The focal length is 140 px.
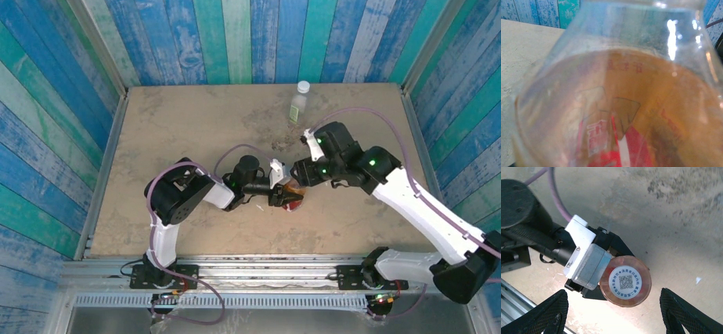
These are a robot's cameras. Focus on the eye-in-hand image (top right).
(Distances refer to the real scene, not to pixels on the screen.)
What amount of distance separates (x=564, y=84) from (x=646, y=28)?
27.9 cm

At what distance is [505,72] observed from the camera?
9.89 inches

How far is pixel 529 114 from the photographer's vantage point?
195 mm

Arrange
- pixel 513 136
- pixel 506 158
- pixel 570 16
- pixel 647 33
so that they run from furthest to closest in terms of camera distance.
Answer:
pixel 570 16 → pixel 647 33 → pixel 513 136 → pixel 506 158

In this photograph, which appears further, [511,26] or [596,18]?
[511,26]

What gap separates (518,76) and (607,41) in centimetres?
21.1

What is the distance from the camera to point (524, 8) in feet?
1.657

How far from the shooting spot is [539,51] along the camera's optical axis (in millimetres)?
335

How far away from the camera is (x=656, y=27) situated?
38.3 cm

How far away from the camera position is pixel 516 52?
0.311 m

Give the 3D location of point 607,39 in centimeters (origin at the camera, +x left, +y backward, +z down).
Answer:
(1.2, -35.2, -11.5)

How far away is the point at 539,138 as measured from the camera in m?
0.172

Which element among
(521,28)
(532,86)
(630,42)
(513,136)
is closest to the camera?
(513,136)

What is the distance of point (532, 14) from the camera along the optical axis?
51.7 centimetres

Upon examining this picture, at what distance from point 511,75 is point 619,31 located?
26.7cm

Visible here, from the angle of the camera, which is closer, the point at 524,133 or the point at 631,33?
the point at 524,133

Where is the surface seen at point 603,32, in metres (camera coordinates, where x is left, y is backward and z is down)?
(0.025, -0.357, -0.136)

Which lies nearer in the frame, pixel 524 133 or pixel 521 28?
pixel 524 133

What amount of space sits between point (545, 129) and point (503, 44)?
0.944 feet

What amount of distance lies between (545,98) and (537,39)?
251 mm

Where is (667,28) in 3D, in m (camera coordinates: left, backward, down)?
(-0.155, -0.384, -0.158)

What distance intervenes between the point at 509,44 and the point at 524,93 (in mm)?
202

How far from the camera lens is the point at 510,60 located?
28.3 cm
